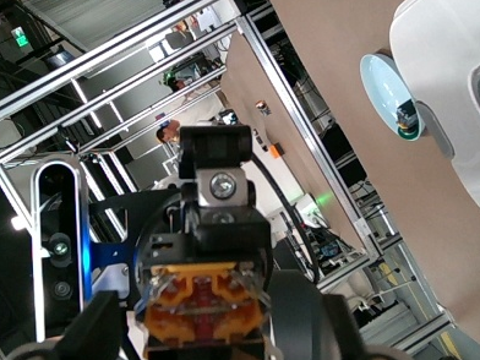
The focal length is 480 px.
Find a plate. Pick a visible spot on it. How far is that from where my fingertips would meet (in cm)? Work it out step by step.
Where the fingertips would meet: at (222, 314), depth ≈ 16.4 cm
Plate: at (388, 93), depth ≈ 88.7 cm
Forward = object depth - fingertip depth = 88.7 - 16.4 = 72.3 cm
Right of the fingertips ≈ 26.3 cm
Down from the fingertips ≈ -15.0 cm
Total distance = √(forward² + right² + down²) = √(72.3² + 26.3² + (-15.0)²) = 78.4 cm
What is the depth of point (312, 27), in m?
1.153
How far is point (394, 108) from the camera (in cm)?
89.9
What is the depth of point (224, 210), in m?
0.162
